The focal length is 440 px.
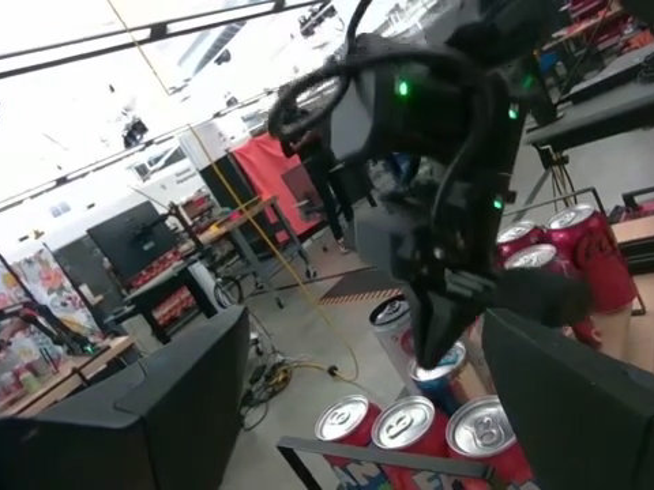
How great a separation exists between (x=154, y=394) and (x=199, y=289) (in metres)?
3.605

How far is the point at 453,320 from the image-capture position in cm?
31.6

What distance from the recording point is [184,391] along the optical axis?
0.067 metres

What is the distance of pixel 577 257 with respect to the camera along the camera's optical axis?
1.616ft

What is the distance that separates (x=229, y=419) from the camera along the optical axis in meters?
0.090

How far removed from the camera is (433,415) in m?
0.331

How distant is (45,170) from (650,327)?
485.9cm

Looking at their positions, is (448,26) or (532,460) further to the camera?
(448,26)

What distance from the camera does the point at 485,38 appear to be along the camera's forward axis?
26.8 centimetres

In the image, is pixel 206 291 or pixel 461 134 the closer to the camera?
pixel 461 134

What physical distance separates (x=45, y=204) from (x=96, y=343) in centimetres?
210.6

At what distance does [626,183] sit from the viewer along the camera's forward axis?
108.20 inches

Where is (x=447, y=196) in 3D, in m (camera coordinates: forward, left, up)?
(0.281, -0.077, 0.031)

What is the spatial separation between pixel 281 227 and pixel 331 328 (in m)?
2.016

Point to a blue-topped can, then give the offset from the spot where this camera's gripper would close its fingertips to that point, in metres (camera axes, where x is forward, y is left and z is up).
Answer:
(440, 368), offset (0.258, -0.085, -0.083)

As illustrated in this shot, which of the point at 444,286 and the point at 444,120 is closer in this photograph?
the point at 444,120

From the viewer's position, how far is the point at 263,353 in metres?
3.573

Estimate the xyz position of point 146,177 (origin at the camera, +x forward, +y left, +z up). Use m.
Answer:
(4.641, 1.900, 0.710)
